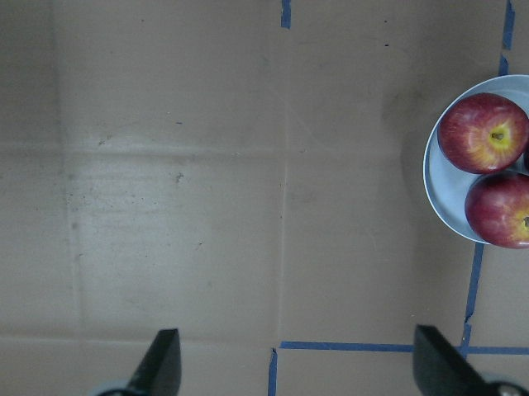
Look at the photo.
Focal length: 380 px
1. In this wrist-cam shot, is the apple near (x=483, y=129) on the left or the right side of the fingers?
right
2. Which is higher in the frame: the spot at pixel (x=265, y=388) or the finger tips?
the finger tips
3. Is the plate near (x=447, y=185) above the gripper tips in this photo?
yes
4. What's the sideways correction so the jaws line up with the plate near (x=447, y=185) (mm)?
right: 188
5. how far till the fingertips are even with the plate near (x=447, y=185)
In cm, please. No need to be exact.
28
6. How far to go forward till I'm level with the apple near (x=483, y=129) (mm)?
210
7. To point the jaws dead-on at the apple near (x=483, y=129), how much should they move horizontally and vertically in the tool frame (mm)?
right: 189, up: 101
